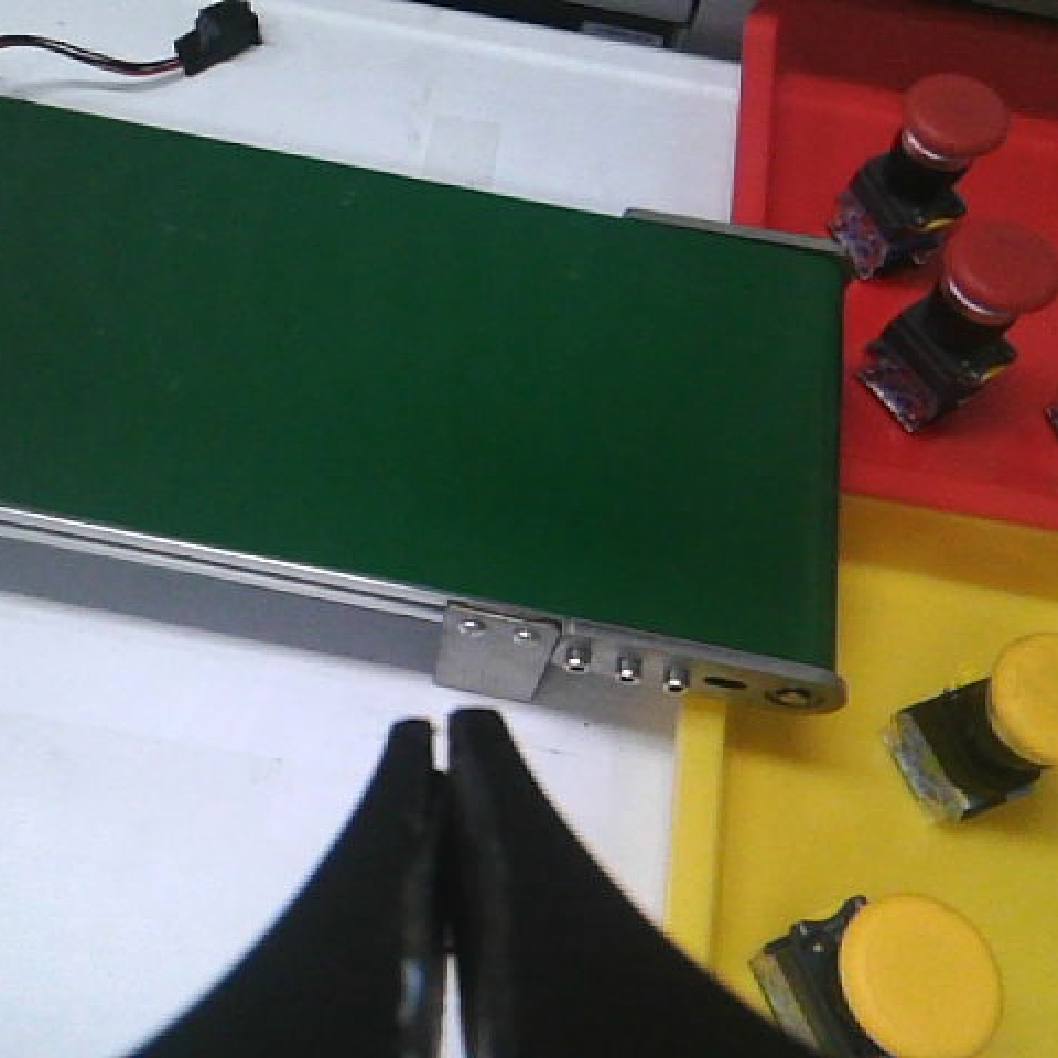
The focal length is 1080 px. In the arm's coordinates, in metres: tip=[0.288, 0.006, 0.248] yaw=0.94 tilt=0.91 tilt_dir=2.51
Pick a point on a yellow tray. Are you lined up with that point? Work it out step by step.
Yellow tray: at (774, 818)
Going straight down, the gripper lands at: (460, 1032)
Offset right in the picture ≈ 0.103 m
Offset up in the picture ≈ 0.058 m
Picture right, in the arm's axes = (cos(yaw), sin(yaw)) = (cos(0.94), sin(0.94)) = (0.590, 0.808)
Picture up, in the arm's axes = (-sin(yaw), cos(yaw)) = (-0.808, 0.590)
Move = offset right · picture right + offset up · picture up = 0.103 · (0.590, 0.808) + 0.058 · (-0.808, 0.590) = (0.014, 0.117) m
Target = tip + move = (0.288, 0.006) + (0.014, 0.117) = (0.302, 0.123) m
Distance to move = √(0.014² + 0.117²) = 0.118 m
Lined up (within 0.02 m)? 0.118 ≥ 0.02, so no
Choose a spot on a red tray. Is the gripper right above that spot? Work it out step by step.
Red tray: at (794, 133)
Going straight down, the gripper lands at: (460, 1032)
Offset right in the picture ≈ 0.162 m
Offset up in the picture ≈ 0.358 m
Picture right, in the arm's axes = (cos(yaw), sin(yaw)) = (cos(0.94), sin(0.94)) = (0.590, 0.808)
Picture up, in the arm's axes = (-sin(yaw), cos(yaw)) = (-0.808, 0.590)
Move = offset right · picture right + offset up · picture up = 0.162 · (0.590, 0.808) + 0.358 · (-0.808, 0.590) = (-0.194, 0.342) m
Target = tip + move = (0.288, 0.006) + (-0.194, 0.342) = (0.094, 0.348) m
Distance to move = √((-0.194)² + 0.342²) = 0.393 m
Lined up (within 0.02 m)? 0.393 ≥ 0.02, so no
